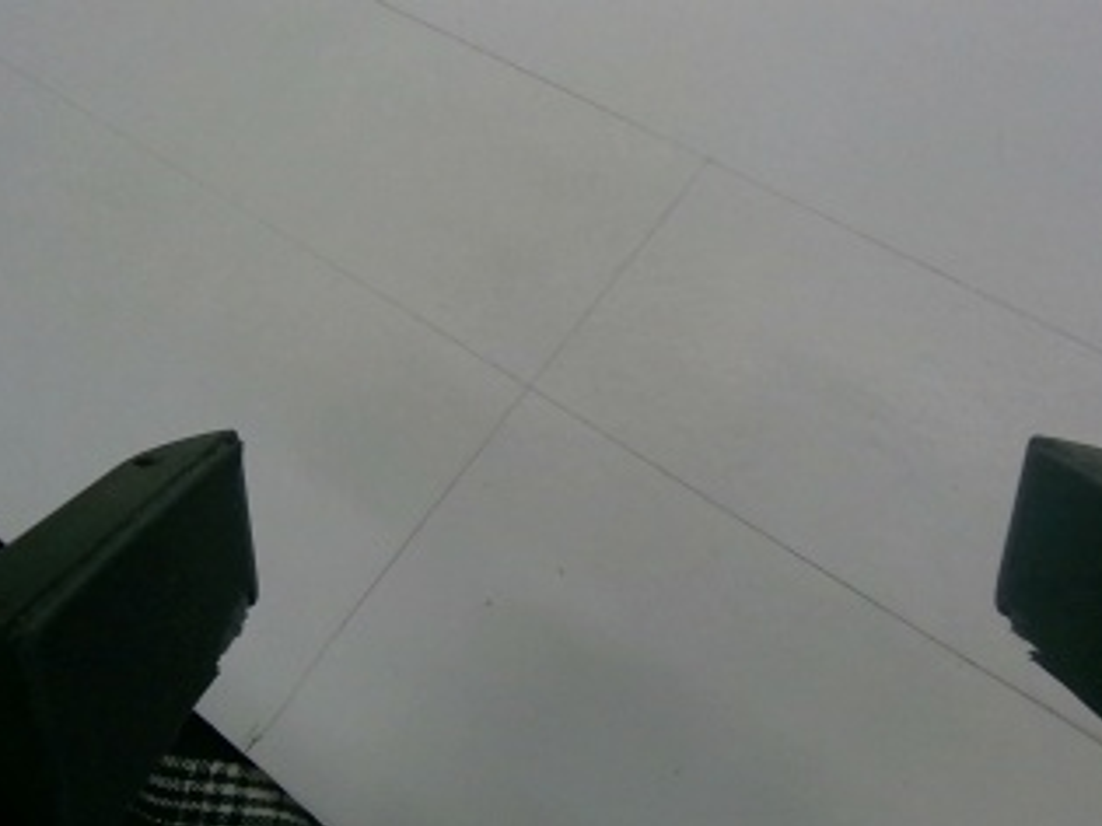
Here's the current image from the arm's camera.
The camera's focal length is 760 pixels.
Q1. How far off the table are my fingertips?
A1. 77 millimeters

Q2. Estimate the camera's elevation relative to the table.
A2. 183 millimeters

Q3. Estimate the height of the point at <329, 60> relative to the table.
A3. 0 millimeters

